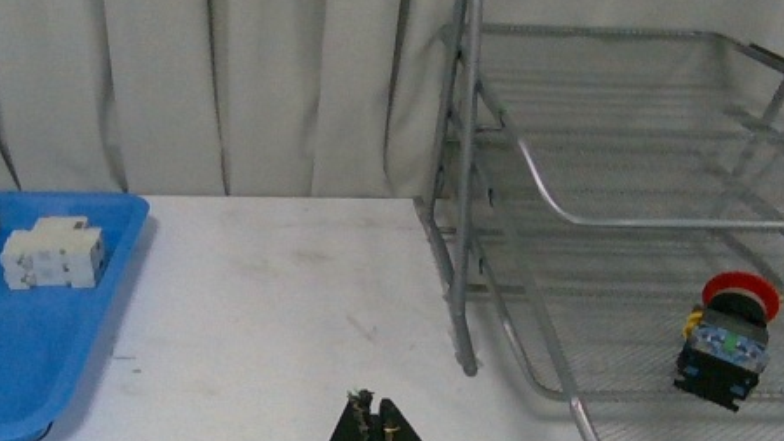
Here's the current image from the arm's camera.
Quick check: width of the white terminal block at (51,255)?
(a) 12.8 cm
(b) 4.0 cm
(c) 8.7 cm
(d) 5.9 cm
-> (c)
What depth would a depth sensor at the camera report for the white terminal block at (51,255)?
(a) 39.6 cm
(b) 59.3 cm
-> (b)
